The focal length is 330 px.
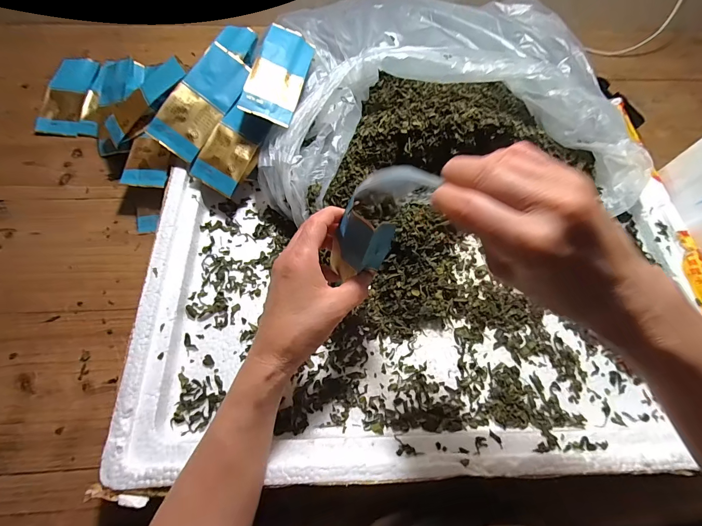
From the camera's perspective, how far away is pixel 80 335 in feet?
1.152

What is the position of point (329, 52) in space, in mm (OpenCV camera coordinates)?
(-27, -264, 412)

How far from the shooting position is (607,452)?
11.55 inches

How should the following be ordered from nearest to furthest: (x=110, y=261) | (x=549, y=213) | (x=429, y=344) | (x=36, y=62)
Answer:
(x=549, y=213), (x=429, y=344), (x=110, y=261), (x=36, y=62)

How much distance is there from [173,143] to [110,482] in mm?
330

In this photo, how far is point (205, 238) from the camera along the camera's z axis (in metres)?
0.383

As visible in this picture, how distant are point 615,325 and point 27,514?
19.05 inches

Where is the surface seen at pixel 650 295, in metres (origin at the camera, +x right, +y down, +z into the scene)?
(0.162, 0.018, 0.178)

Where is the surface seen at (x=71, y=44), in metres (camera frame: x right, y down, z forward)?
(-0.458, -0.358, 0.538)

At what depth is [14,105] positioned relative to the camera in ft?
1.591

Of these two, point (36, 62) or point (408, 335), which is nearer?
point (408, 335)

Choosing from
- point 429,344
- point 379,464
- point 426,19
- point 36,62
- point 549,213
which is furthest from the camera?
point 36,62

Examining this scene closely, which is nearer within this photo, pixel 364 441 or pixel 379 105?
pixel 364 441

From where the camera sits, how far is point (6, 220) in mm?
408

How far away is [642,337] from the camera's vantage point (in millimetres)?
178

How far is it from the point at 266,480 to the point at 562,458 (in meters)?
0.251

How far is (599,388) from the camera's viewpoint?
1.108 ft

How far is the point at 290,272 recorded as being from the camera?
0.843 ft

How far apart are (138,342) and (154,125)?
23.9 centimetres

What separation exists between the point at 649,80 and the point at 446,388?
650mm

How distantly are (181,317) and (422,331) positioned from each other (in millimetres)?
252

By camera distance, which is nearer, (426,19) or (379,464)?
(379,464)

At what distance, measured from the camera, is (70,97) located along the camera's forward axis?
472mm
